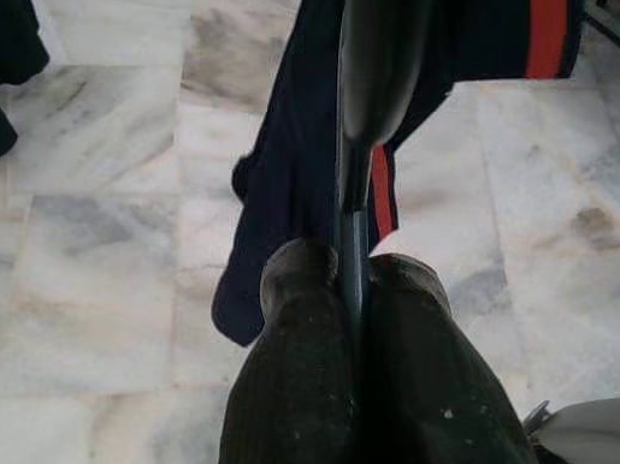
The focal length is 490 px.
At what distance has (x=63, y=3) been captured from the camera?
3.564 ft

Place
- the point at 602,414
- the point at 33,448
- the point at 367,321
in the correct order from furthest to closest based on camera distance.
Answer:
the point at 33,448 > the point at 602,414 > the point at 367,321

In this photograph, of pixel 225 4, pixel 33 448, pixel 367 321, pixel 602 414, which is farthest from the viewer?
pixel 225 4

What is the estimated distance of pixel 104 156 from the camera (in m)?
0.922

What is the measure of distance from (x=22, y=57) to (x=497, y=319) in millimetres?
968

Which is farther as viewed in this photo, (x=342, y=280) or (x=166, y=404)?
(x=166, y=404)

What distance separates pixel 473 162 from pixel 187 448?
75.6 centimetres

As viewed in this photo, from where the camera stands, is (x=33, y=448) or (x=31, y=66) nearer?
(x=33, y=448)

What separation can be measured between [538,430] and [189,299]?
1.929 feet

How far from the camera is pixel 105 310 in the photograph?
2.617 feet

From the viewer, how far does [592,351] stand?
84.2cm

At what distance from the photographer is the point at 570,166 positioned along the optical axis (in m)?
1.018

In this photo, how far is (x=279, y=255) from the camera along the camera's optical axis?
9.1 cm

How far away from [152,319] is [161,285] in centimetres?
6.0

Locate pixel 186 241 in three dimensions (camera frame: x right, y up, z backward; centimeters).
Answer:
(-22.0, -1.6, -86.3)

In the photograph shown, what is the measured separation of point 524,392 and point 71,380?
2.399 ft

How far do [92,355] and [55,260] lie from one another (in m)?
0.183

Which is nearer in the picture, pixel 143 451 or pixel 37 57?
pixel 143 451

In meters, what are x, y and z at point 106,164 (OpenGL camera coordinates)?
(-0.383, 0.128, -0.915)

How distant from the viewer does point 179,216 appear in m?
0.882

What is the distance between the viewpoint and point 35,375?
743 millimetres

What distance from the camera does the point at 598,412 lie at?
330mm

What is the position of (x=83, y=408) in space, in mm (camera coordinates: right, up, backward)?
(-345, -269, -729)
